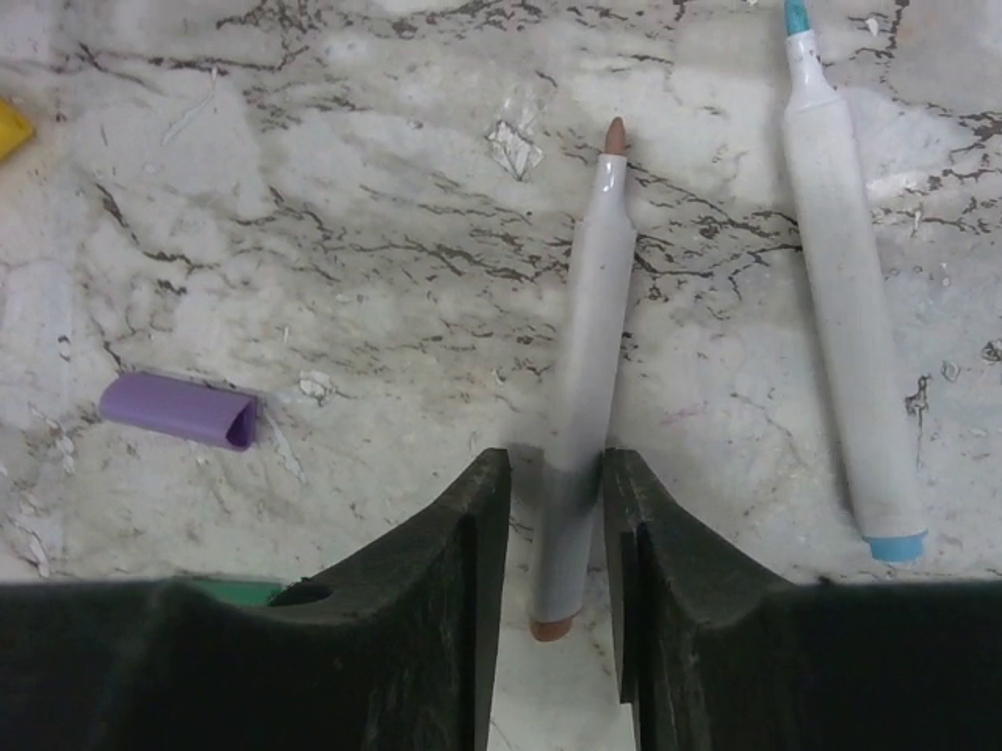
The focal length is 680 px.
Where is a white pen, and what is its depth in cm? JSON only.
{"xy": [605, 233], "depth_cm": 13.3}
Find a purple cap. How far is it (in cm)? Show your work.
Position in the image: (166, 406)
Opposite edges: (173, 435), (185, 382)
Apparent size = √((185 − 173)² + (435 − 382)²) = 54 px
Physical size ≈ 1.2 cm
Distance from the camera = focal length × physical size / apparent size = 680 × 1.2 / 54 = 15.1 cm
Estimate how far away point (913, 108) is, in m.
0.130
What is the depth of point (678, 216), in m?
0.138
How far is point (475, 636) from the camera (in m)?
0.098
